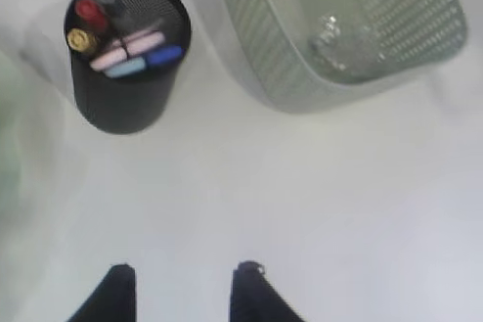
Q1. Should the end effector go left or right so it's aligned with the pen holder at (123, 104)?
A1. left

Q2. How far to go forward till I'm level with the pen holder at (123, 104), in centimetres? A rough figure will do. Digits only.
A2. 23

